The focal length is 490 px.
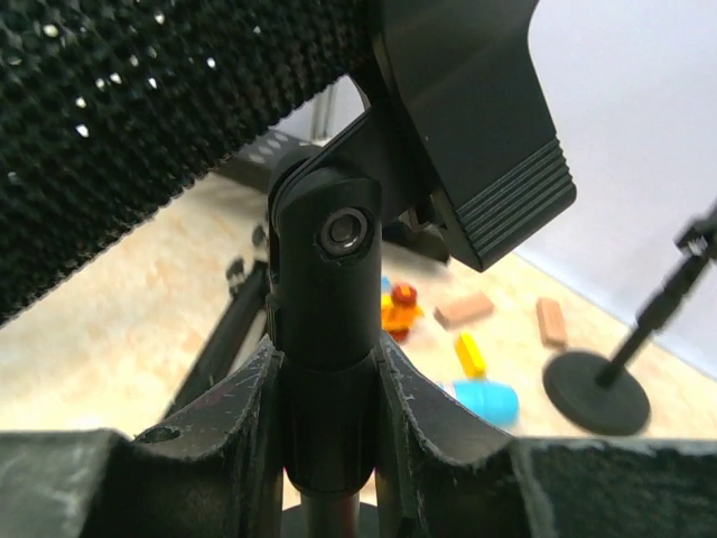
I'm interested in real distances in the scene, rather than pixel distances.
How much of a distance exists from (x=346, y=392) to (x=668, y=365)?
0.613 meters

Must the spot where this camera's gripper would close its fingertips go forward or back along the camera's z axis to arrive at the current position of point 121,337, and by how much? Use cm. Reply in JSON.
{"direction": "forward", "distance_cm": 32.2}

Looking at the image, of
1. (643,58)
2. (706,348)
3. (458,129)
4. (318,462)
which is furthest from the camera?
(706,348)

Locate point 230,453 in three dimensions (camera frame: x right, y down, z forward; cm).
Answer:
(-1.6, 2.4, 6.1)

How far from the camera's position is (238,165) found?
1.951 feet

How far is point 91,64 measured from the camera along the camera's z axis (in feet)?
0.205

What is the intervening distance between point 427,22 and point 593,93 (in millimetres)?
624

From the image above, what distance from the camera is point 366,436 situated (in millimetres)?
118

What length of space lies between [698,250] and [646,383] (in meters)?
0.221

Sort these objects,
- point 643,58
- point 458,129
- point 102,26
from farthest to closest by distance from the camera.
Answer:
point 643,58
point 458,129
point 102,26

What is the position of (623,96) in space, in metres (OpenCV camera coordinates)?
(0.318, -0.207, 0.587)

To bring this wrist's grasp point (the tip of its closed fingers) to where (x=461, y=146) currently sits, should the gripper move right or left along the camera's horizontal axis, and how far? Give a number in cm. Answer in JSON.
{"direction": "right", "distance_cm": 2.8}

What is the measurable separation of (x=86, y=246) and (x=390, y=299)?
45.2 cm

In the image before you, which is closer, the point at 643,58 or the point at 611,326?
the point at 643,58

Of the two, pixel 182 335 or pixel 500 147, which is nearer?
pixel 500 147

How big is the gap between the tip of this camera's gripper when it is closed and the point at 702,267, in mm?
387

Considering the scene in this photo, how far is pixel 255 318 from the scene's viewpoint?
0.481 metres

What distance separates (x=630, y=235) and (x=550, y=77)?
23.1cm

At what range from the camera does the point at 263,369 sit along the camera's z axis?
4.19 inches

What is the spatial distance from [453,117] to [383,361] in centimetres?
5.6

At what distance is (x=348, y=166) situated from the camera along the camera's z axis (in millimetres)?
97

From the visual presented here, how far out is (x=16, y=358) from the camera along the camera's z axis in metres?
0.431

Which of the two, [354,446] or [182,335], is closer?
[354,446]

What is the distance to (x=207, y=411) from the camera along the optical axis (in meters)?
0.084

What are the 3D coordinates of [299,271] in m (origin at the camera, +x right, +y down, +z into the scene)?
(-0.012, 0.001, 0.098)

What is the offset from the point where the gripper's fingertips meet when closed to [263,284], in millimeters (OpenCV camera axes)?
(-89, -6, 343)

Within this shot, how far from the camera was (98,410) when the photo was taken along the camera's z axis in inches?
15.97
